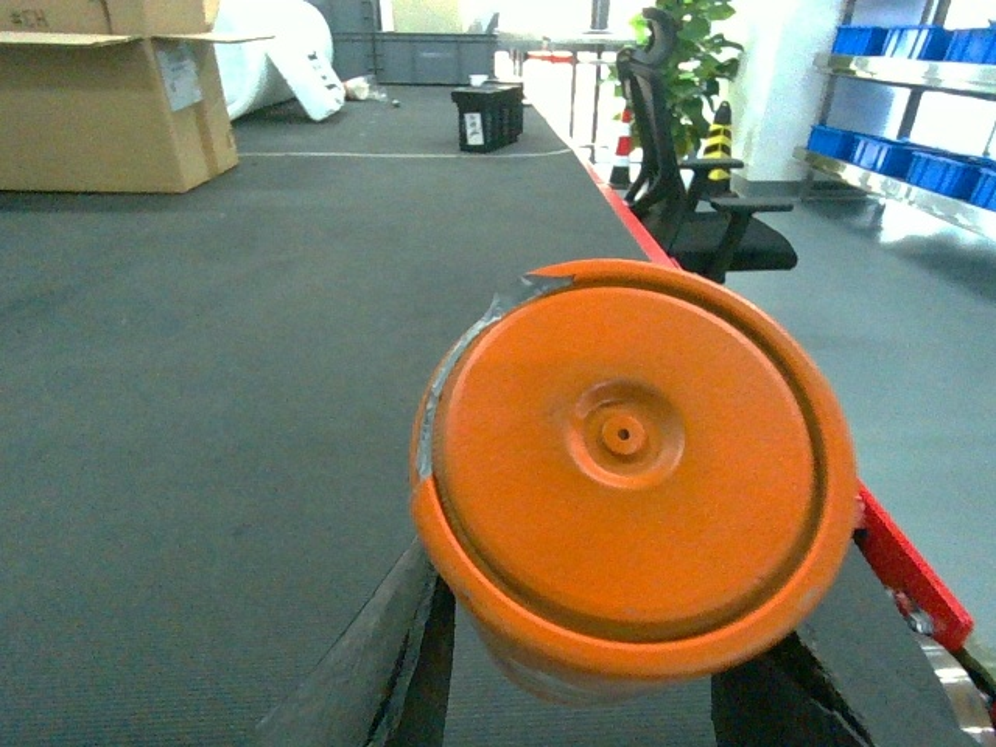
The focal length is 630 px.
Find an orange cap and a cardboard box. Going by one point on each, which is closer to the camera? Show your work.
Orange cap: pixel (634, 478), depth ~ 6.4 cm
Cardboard box: pixel (126, 86), depth ~ 101.9 cm
Depths: 6.4 < 101.9
Answer: orange cap
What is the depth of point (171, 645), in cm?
33.2
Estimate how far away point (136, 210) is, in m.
1.03
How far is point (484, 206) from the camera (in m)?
1.08
